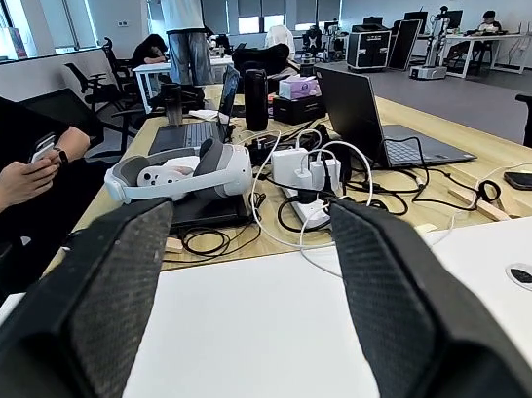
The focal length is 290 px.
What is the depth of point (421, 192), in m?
0.658
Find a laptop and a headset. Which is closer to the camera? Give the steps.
Laptop: at (182, 136), depth: about 115.1 cm
Headset: at (221, 175), depth: about 56.8 cm
Compare the depths: 56.8 < 115.1
Answer: headset
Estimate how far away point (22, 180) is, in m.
0.771
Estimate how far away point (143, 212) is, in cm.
8.1
